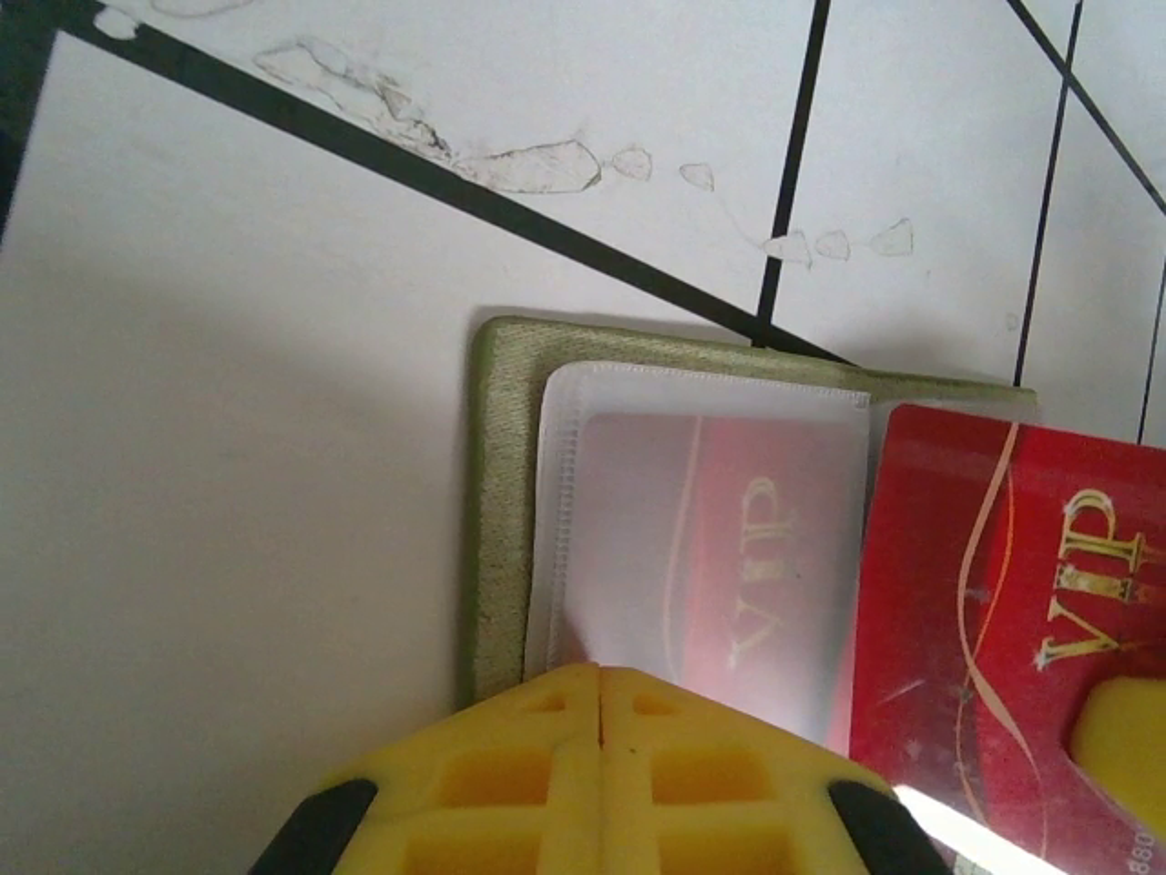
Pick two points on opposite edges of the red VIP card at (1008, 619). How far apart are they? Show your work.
True size ≈ 6.6 cm
Opposite edges: (1008, 423), (1008, 837)
Size in pixels = 837 - 423 = 414 px
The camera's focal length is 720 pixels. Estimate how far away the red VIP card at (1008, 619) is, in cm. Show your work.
Depth = focal length * true size / size in pixels = 720 * 6.6 / 414 = 11.5 cm
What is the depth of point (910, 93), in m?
0.143
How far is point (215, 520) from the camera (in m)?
0.073
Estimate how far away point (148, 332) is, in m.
0.068
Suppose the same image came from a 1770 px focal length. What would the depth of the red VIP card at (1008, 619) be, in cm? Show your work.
Depth = focal length * true size / size in pixels = 1770 * 6.6 / 414 = 28.2 cm
